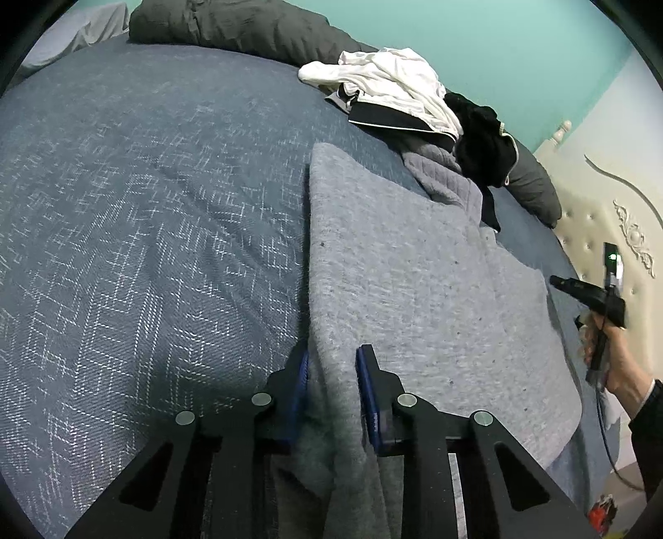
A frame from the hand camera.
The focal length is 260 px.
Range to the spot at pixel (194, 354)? Approximately 9.7 centimetres.
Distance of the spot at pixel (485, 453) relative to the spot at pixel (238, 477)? Approximately 6.6 centimetres.
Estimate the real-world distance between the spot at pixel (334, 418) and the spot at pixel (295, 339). Approximately 4.8 centimetres.
